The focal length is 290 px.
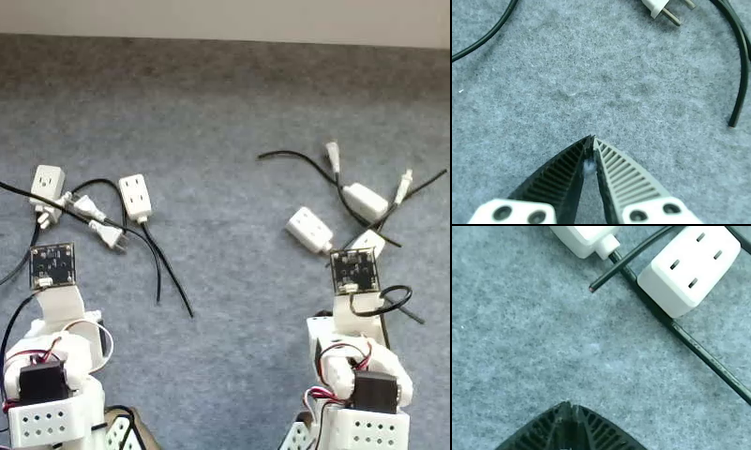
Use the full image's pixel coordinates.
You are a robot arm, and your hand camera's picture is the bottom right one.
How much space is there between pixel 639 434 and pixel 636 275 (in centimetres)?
8.3

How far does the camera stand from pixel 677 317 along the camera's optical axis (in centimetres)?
15.0

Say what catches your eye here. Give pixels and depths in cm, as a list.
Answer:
- white outlet sockets (688, 265): 14.3 cm

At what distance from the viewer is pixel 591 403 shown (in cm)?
14.1

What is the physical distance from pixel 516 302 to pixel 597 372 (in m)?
0.052

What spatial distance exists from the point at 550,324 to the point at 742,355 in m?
0.102

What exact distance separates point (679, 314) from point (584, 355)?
5.1 centimetres

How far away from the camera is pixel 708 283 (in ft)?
0.469

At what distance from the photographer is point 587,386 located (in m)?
0.142

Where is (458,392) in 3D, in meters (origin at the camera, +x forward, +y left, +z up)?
(0.133, 0.065, -0.025)

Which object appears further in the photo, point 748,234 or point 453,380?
point 748,234

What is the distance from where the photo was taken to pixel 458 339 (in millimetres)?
138

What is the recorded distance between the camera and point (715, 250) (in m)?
0.148

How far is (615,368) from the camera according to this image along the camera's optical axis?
14.6 centimetres

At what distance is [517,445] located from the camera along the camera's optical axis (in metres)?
0.093

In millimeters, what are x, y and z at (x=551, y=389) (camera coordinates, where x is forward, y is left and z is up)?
(140, 24, -24)
